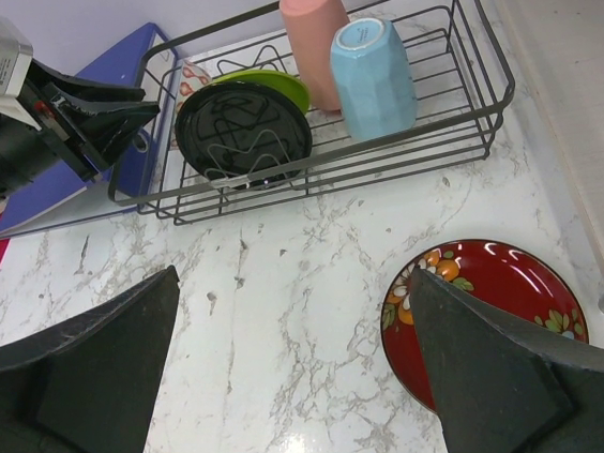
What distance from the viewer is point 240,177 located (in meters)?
0.39

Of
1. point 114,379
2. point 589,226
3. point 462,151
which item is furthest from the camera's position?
point 462,151

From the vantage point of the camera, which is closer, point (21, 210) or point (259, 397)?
point (259, 397)

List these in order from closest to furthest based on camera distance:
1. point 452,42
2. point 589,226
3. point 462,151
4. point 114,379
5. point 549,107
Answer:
point 114,379, point 589,226, point 549,107, point 462,151, point 452,42

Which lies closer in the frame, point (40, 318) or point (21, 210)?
point (40, 318)

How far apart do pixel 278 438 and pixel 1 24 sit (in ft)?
1.26

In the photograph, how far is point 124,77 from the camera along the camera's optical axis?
2.020 feet

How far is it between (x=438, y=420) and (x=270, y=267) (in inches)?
8.74

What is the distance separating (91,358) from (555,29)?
49.3 centimetres

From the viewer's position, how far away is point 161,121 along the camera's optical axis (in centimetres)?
63.6

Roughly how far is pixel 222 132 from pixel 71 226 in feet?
1.03

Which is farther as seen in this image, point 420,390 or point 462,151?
point 462,151

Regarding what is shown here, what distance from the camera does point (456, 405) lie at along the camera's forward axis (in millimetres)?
107

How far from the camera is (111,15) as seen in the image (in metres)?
0.66

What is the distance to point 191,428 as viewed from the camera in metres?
0.41

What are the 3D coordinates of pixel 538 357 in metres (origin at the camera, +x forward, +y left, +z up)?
(0.073, -0.041, -0.023)

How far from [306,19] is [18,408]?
43.2 centimetres

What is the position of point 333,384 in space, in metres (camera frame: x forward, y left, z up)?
(0.383, -0.029, -0.145)

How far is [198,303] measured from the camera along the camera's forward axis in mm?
473

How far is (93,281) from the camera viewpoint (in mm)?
542

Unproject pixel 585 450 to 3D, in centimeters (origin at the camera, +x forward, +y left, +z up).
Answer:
(6.3, -4.2, -3.3)

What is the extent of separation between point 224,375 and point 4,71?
0.32 meters

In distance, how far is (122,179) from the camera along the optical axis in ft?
1.75
